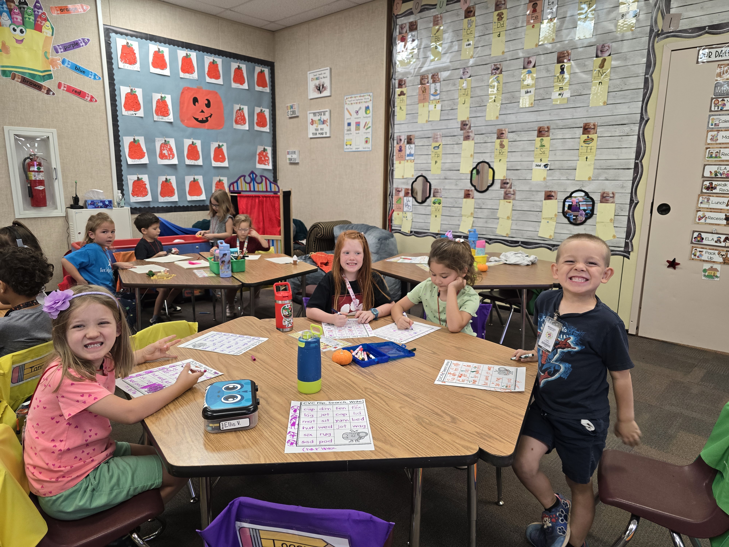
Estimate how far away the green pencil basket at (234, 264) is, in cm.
338.7
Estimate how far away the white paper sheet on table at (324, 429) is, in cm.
121.3
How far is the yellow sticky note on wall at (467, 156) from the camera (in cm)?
484.4
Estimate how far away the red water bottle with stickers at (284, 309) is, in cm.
198.2
